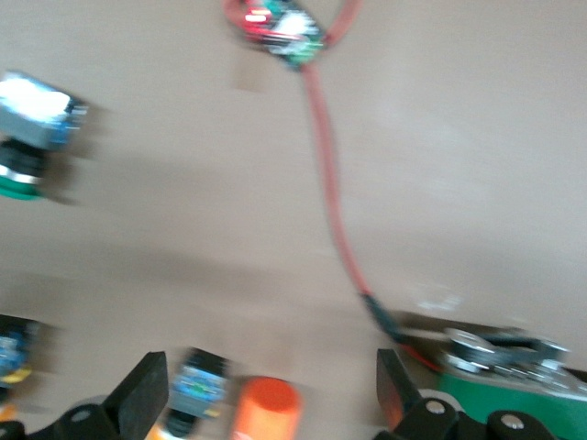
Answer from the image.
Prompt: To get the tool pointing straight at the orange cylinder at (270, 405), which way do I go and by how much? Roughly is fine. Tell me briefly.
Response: Go 0.01 m to the left and 0.09 m down.

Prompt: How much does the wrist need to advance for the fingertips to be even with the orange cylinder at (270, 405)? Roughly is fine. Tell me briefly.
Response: Estimated 0.11 m.

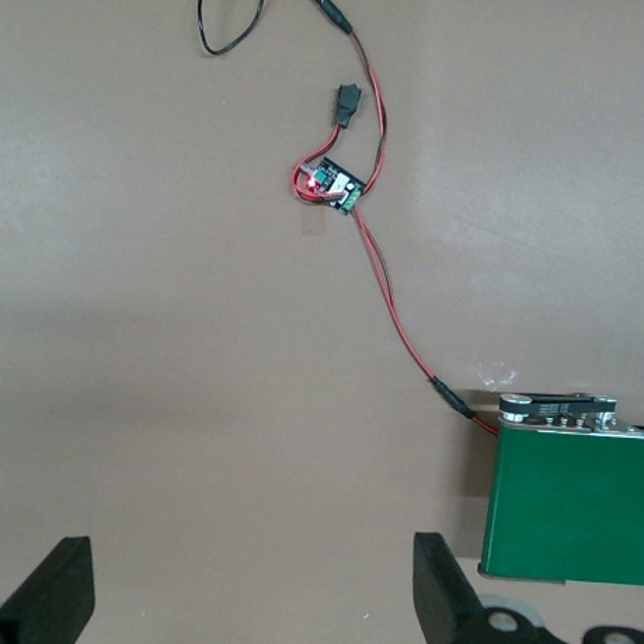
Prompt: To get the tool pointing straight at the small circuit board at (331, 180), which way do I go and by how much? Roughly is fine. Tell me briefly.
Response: Go 0.05 m to the right and 0.18 m up.

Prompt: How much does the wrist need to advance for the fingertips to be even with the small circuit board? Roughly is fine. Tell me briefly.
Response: Estimated 0.37 m.

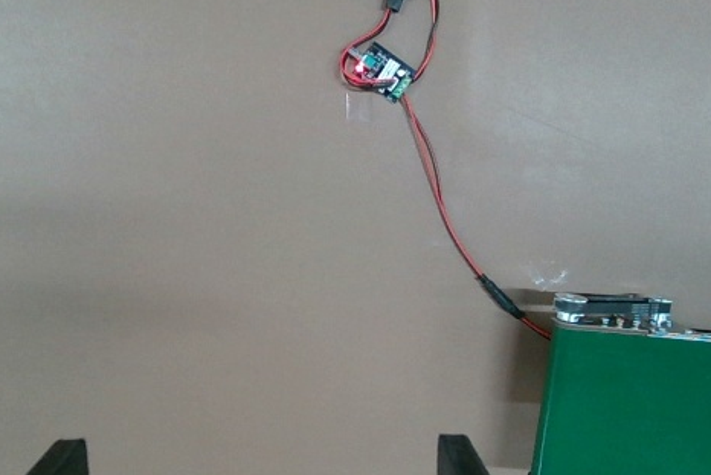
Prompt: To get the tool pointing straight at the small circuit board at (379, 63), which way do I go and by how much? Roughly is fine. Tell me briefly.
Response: Go 0.08 m to the right and 0.18 m up.

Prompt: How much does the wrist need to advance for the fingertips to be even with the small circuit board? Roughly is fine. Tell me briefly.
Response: Estimated 0.40 m.

